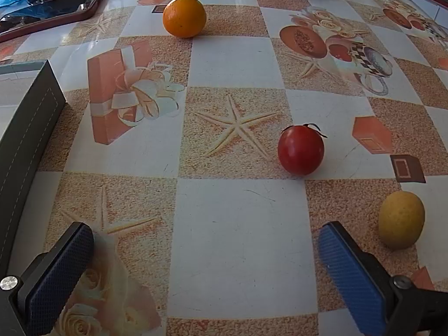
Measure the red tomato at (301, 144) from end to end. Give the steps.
Actual size ≈ 2.4 cm
Edge pixels: (301, 124), (301, 176)
Size in the image = 176 − 124 = 52 px
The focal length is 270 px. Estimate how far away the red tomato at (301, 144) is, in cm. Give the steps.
Distance = focal length × actual size ÷ size in the image = 270 × 2.4 ÷ 52 = 12.5 cm
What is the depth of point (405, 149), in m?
0.137
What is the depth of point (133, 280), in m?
0.099
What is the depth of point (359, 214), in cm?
11.5
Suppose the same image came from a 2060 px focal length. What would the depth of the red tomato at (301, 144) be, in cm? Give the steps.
Distance = focal length × actual size ÷ size in the image = 2060 × 2.4 ÷ 52 = 95.1 cm
